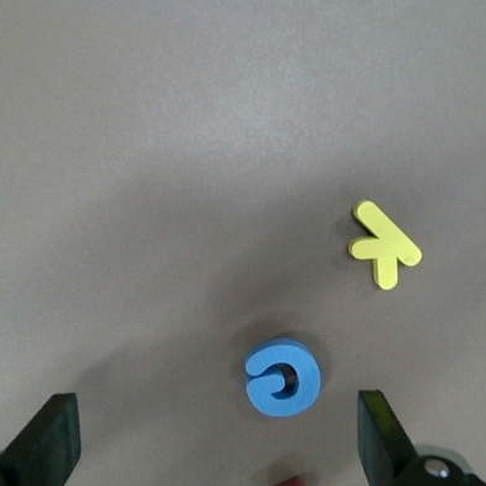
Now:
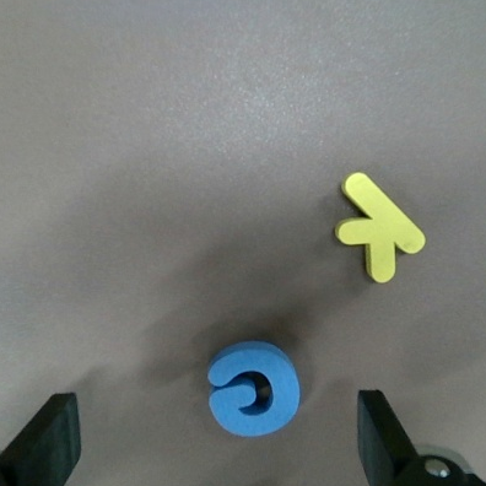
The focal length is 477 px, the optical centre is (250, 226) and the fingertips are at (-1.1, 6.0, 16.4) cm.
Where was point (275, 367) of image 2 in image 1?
[301, 359]
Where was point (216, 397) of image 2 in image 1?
[252, 384]
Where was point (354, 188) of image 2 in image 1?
[363, 213]
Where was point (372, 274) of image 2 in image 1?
[379, 282]
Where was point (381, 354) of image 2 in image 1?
[386, 348]
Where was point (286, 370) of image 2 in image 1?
[309, 361]
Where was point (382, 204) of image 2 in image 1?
[387, 226]
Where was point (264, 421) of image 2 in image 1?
[291, 404]
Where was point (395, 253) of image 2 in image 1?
[398, 266]
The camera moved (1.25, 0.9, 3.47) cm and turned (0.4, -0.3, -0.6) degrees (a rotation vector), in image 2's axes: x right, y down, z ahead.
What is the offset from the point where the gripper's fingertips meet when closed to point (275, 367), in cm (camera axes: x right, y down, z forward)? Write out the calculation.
In image 1: (301, 359)
Lens distortion: small
With the camera's turn undone = (301, 359) rotated by (-0.4, 0.3, 0.6) degrees = (302, 363)
Parallax in x = 302 − 275 = 27 px
Pixels from centre = 302 − 250 = 52 px
Depth = (focal length × move right − pixels from centre × move ahead) / parallax = (477 × 1.25 − 52 × 3.47) / 27 = (596.25 − 180.44) / 27 = 415.81 / 27 = 15.4 cm
Right of the camera = (x − centre x) × depth / focal length = (275 − 250) × 15.4 / 477 = 0.8 cm
Down from the camera = (y − centre y) × depth / focal length = (367 − 226) × 15.4 / 477 = 4.6 cm
Offset = (right, down, depth) − fingertips = (0.8, 4.6, 15.4) − (-1.1, 6.0, 16.4) = (1.9, -1.4, -1.0) cm
Between the fingers? maybe
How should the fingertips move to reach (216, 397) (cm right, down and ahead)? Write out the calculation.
In image 1: (252, 384)
Lens distortion: small
With the camera's turn undone = (252, 384) rotated by (-0.4, 0.3, 0.6) degrees = (253, 388)
Parallax in x = 253 − 216 = 37 px
Pixels from centre = 253 − 250 = 3 px
Depth = (focal length × move right − pixels from centre × move ahead) / parallax = (477 × 1.25 − 3 × 3.47) / 37 = (596.25 − 10.41) / 37 = 585.84 / 37 = 15.8 cm
Right of the camera = (x − centre x) × depth / focal length = (216 − 250) × 15.8 / 477 = -1.1 cm
Down from the camera = (y − centre y) × depth / focal length = (397 − 226) × 15.8 / 477 = 5.7 cm
Offset = (right, down, depth) − fingertips = (-1.1, 5.7, 15.8) − (-1.1, 6.0, 16.4) = (0.0, -0.3, -0.6) cm
Between the fingers? yes
